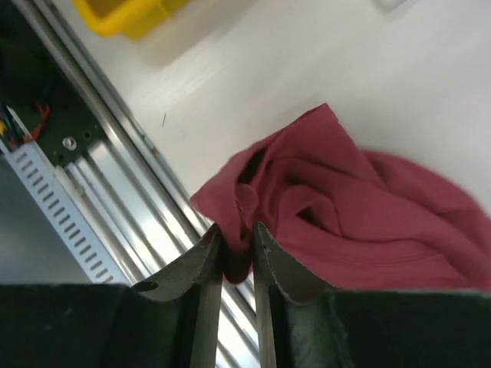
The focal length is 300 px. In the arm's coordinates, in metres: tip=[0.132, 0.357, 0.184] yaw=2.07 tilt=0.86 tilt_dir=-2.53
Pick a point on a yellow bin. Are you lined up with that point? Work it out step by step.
Yellow bin: pixel (132, 18)
Going straight down, the gripper lands at: (237, 227)
Gap right in the picture ≈ -0.112 m
Gap up in the picture ≈ 0.167 m
Picture right, in the arm's axes = (cos(yaw), sin(yaw)) = (cos(2.07), sin(2.07)) = (-0.479, 0.878)
Picture up, in the arm's axes = (-sin(yaw), cos(yaw)) = (-0.878, -0.479)
Move = gap right × picture right + gap up × picture up = -0.112 × (-0.479, 0.878) + 0.167 × (-0.878, -0.479) = (-0.093, -0.178) m
Goal = tip + move = (0.132, 0.357) + (-0.093, -0.178) = (0.039, 0.179) m
Distance to move = √((-0.093)² + (-0.178)²) = 0.201 m
Lined up (within 0.02 m)? 0.201 ≥ 0.02, so no
